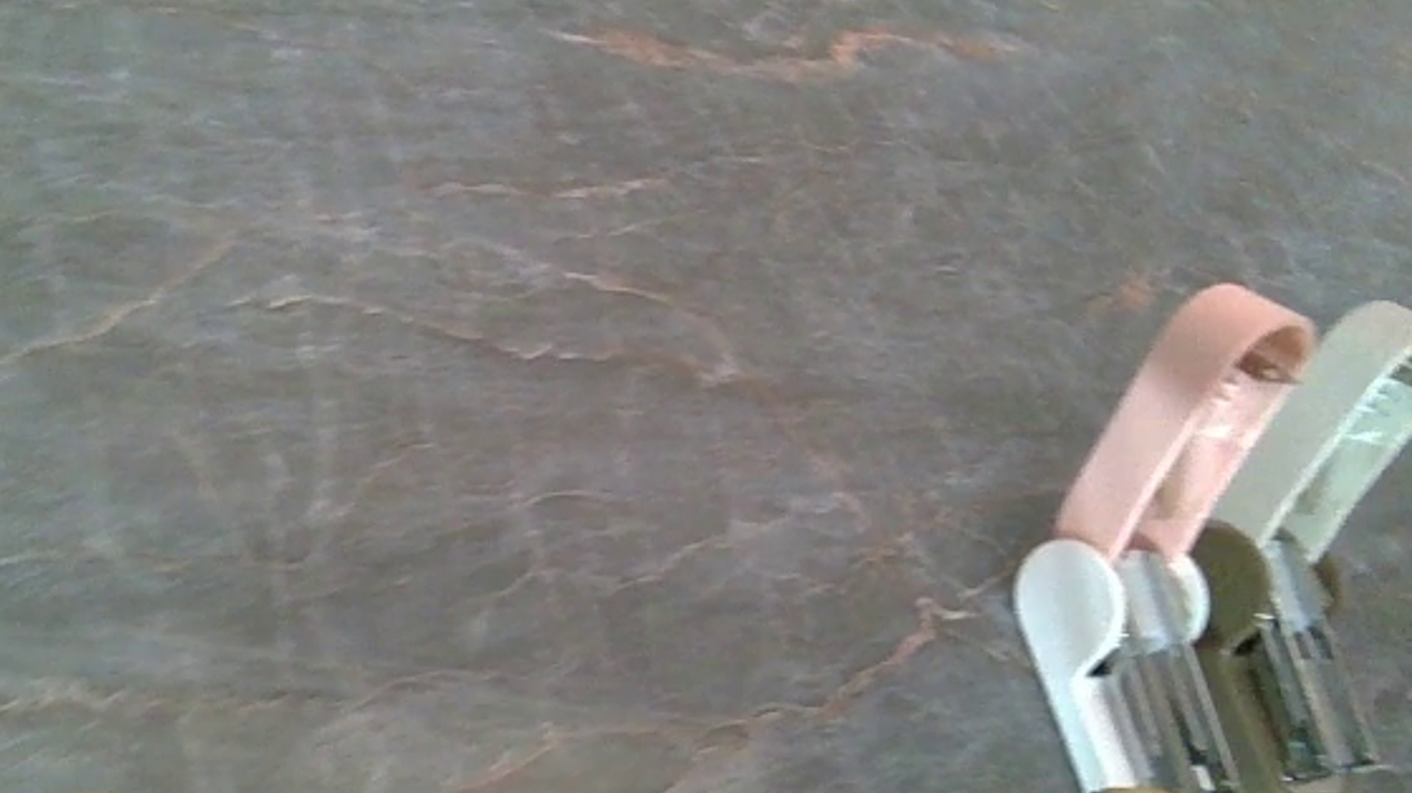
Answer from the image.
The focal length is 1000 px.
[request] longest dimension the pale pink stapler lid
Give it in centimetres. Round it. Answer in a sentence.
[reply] From one end to the other, the pale pink stapler lid is roughly 5 centimetres.
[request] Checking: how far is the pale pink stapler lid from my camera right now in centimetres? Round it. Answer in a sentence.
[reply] The pale pink stapler lid sits 18 centimetres from the camera.
